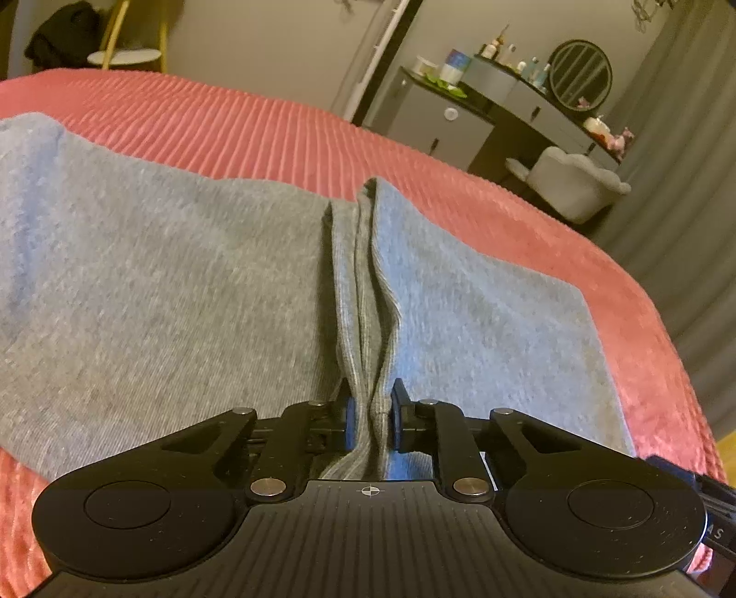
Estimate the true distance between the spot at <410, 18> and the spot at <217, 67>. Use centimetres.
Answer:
103.9 centimetres
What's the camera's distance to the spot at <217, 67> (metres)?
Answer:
1.399 metres
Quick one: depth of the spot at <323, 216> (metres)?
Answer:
0.254 metres
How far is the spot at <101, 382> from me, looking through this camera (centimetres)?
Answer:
12.1 centimetres
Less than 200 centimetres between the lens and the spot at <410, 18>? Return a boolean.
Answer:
true
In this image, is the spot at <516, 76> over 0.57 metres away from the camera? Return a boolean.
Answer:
true
